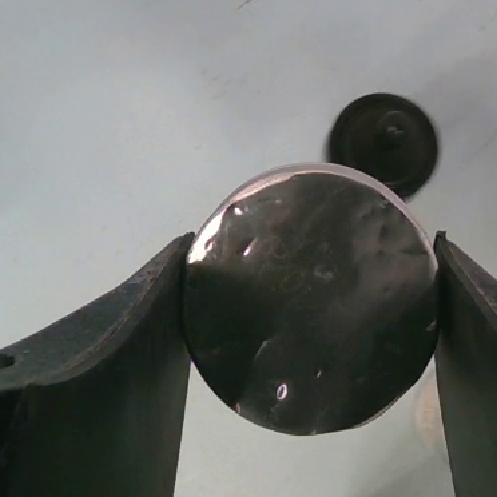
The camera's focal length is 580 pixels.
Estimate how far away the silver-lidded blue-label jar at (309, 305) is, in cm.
12.1
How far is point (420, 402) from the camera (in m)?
0.39
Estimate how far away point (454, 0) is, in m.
0.45
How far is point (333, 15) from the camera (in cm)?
44.5
